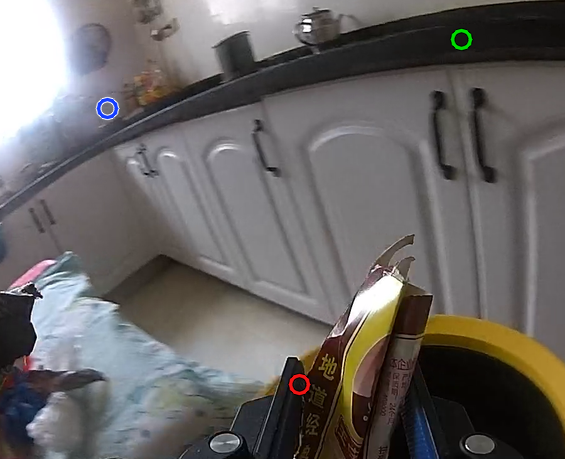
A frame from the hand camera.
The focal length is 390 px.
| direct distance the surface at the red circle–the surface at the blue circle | 2327 millimeters |
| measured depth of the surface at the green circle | 377 millimeters |
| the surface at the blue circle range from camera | 2034 millimeters |
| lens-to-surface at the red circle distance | 104 millimeters |
